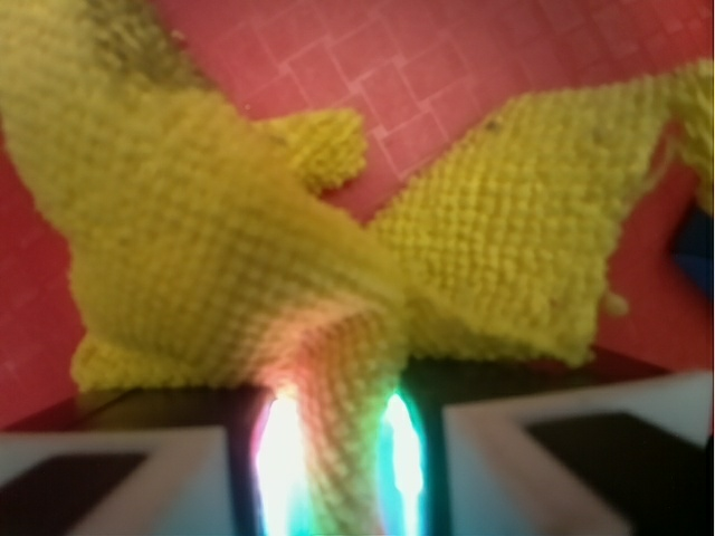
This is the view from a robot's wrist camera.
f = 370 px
Please tell me the depth of pixel <667, 198> as seen from the camera.
[A] 128 mm
[B] 216 mm
[C] 76 mm
[D] 45 mm
C
Does the gap between the lens and pixel <652, 278> exceed 150 mm?
[A] Yes
[B] No
B
Could you tell me how far apart pixel <482, 65> and pixel <592, 58> really are?
[A] 48 mm
[B] 7 mm
[C] 26 mm
[D] 14 mm
C
Estimate, in the real 3D scene, the distance from pixel <667, 198> to pixel <363, 104>.
[A] 28 mm
[B] 113 mm
[C] 71 mm
[D] 44 mm
C
Tell me the distance from the viewpoint to pixel <363, 104>.
[A] 68 mm
[B] 136 mm
A
What is the depth value of pixel <482, 65>?
[A] 69 mm
[B] 42 mm
[C] 185 mm
[D] 113 mm
A
Looking at this photo, what's the depth of pixel <592, 58>?
[A] 50 mm
[B] 100 mm
[C] 71 mm
C
